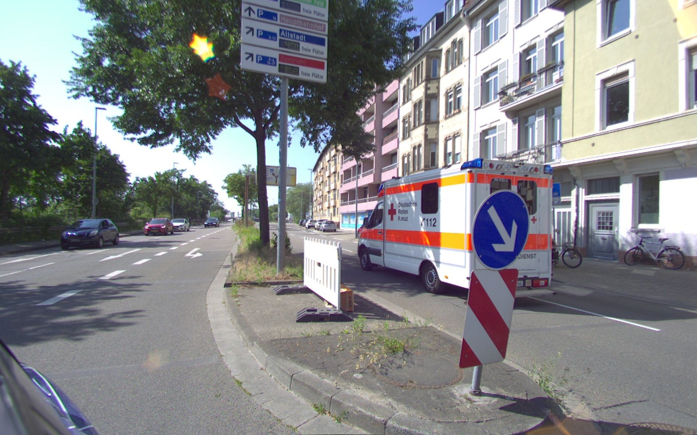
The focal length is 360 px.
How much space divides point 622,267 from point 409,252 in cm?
407

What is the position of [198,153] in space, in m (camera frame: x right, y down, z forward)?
(-6.58, -2.78, 16.48)

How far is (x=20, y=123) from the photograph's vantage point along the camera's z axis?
68.8 ft

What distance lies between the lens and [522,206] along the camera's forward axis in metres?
2.67

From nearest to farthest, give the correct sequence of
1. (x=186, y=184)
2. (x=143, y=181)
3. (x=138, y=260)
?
1. (x=138, y=260)
2. (x=143, y=181)
3. (x=186, y=184)

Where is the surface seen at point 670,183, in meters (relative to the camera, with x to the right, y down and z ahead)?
(11.44, -1.11, 12.65)

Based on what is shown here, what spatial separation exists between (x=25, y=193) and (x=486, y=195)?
3222 cm

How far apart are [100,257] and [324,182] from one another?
191ft

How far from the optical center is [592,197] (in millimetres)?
4970

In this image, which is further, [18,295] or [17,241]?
[17,241]

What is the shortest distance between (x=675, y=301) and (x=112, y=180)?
40.4m

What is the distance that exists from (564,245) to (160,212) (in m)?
63.8

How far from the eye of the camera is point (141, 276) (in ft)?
31.8

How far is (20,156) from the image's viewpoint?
20.5 m

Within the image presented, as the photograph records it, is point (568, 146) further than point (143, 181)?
No

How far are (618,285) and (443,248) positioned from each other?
2854 mm

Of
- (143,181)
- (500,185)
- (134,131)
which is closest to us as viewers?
(500,185)

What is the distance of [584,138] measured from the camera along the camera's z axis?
48.9 ft

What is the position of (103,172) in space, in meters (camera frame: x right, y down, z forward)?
(-22.62, -4.09, 34.21)

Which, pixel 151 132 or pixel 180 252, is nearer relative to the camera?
pixel 151 132

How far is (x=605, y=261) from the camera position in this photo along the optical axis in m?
5.61

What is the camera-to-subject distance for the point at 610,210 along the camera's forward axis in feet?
18.8

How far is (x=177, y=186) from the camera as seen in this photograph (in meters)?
69.9
